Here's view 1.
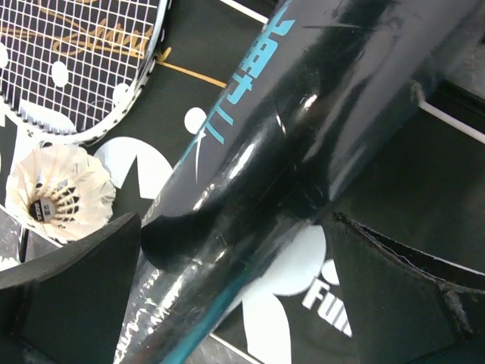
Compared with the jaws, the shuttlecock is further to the left in the image.
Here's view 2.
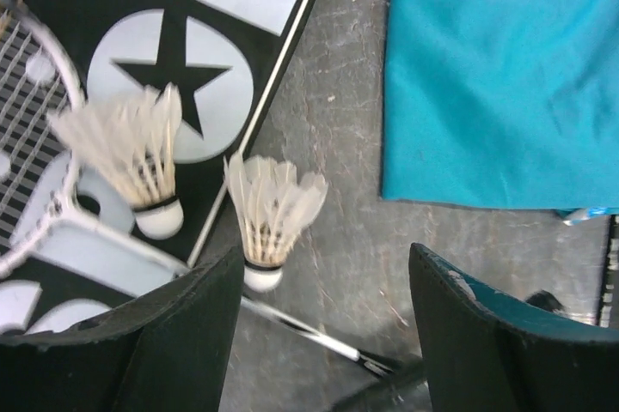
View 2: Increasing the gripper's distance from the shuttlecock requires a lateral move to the right.
